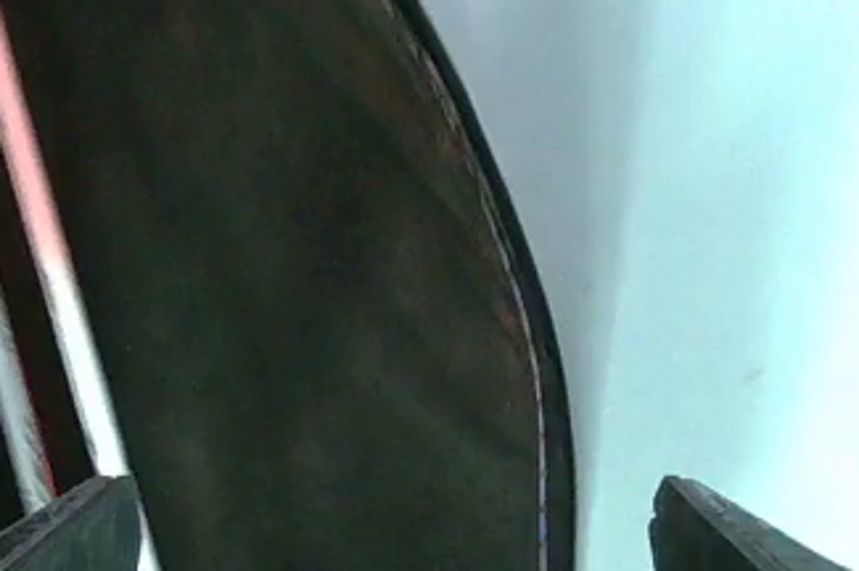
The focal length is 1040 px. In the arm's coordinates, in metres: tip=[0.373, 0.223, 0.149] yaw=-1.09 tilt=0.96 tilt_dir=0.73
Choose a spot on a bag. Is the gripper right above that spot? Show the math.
Bag: at (313, 284)
Spot straight below the gripper: (561, 445)
Offset right in the image ≈ -0.069 m
Offset up in the image ≈ 0.045 m
Image right, in the arm's axes = (cos(yaw), sin(yaw)) = (cos(-1.09), sin(-1.09)) = (0.462, -0.887)
Image up, in the arm's axes = (-sin(yaw), cos(yaw)) = (0.887, 0.462)
Move = offset right · image right + offset up · image up = -0.069 · (0.462, -0.887) + 0.045 · (0.887, 0.462) = (0.008, 0.082) m
Goal = tip + move = (0.373, 0.223) + (0.008, 0.082) = (0.381, 0.305) m
Length of the move = √(0.008² + 0.082²) = 0.082 m
Lined up (within 0.02 m)? 0.082 ≥ 0.02, so no
